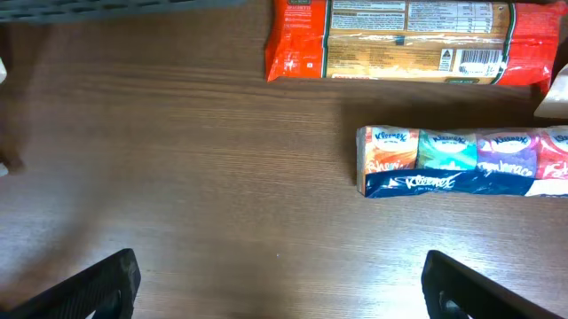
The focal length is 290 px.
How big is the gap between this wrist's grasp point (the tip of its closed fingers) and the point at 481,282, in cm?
5.5

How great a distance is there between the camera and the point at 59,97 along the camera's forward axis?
0.374m

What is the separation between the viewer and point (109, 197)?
14.90 inches

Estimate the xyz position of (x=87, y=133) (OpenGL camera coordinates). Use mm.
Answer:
(-254, 33, -374)

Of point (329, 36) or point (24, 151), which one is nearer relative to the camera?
point (329, 36)

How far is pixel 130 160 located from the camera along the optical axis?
372mm

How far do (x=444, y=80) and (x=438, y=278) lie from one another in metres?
0.289

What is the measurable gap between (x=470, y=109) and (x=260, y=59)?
25.0cm

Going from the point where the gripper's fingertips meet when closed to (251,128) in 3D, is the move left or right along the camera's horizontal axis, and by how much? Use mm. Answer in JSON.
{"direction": "left", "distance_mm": 36}

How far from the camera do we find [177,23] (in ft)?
1.153

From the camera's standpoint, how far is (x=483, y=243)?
337 mm

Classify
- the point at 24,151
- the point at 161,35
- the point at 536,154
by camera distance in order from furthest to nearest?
1. the point at 24,151
2. the point at 161,35
3. the point at 536,154

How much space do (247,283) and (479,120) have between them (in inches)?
13.48

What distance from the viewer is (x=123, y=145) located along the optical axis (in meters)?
0.371

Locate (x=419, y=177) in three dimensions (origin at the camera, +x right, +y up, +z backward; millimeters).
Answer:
(132, -18, -275)

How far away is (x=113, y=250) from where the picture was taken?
38.4 centimetres

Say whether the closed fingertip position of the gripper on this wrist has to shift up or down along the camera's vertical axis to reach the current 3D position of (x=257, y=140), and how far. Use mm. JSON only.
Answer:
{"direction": "up", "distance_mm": 57}

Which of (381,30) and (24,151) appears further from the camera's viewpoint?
(24,151)

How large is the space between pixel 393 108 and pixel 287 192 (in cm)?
16.0

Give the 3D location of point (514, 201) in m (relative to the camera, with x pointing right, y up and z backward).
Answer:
(0.270, -0.050, -0.331)

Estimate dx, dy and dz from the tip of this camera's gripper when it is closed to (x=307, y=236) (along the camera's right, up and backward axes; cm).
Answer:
(3.3, -6.1, -26.2)

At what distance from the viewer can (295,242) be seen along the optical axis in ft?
1.178

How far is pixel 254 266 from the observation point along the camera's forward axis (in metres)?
0.367

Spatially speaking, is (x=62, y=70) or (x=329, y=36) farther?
(x=62, y=70)

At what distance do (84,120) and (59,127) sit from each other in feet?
0.122

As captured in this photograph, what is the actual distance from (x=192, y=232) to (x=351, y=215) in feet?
0.665

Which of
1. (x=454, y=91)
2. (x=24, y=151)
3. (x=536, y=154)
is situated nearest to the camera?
(x=536, y=154)
